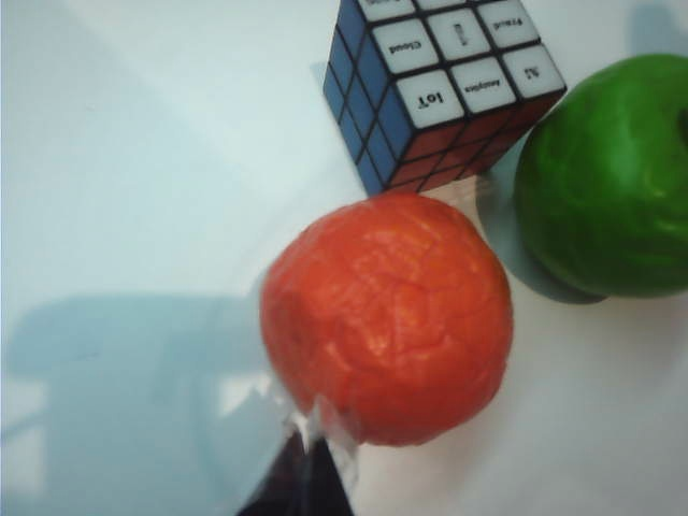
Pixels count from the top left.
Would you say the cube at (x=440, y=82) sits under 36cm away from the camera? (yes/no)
yes

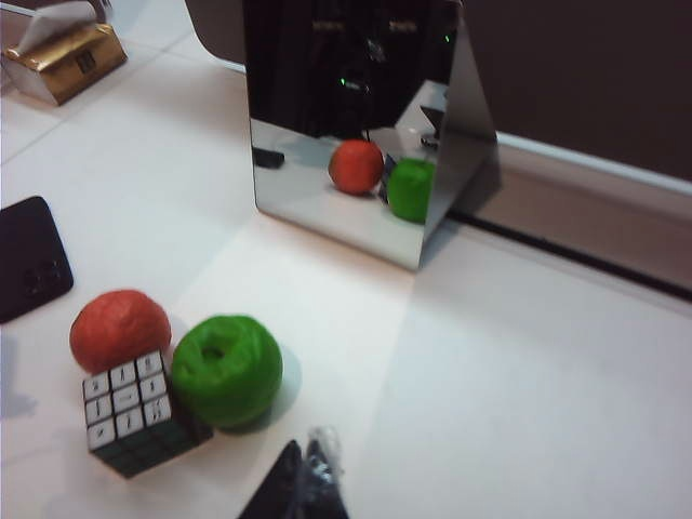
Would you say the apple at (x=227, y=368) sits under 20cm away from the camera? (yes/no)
no

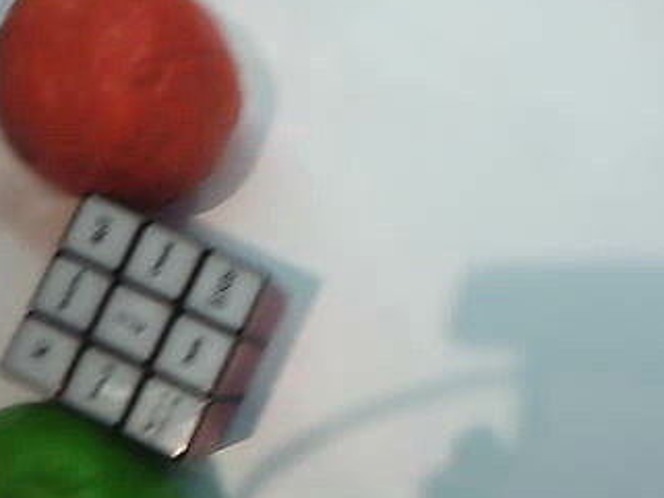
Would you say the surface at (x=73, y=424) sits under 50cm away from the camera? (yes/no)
yes

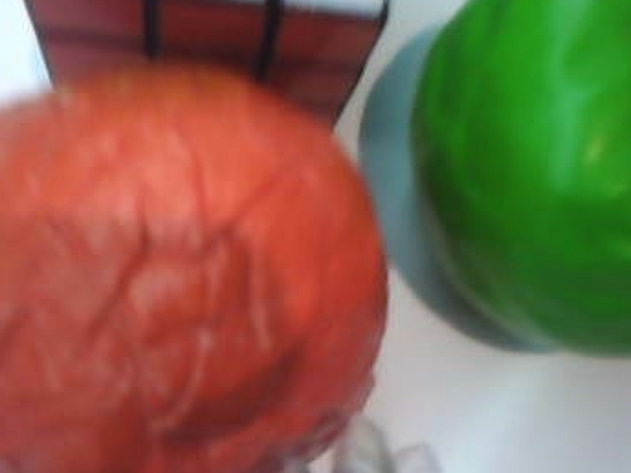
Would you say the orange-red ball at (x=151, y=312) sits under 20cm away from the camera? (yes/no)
yes

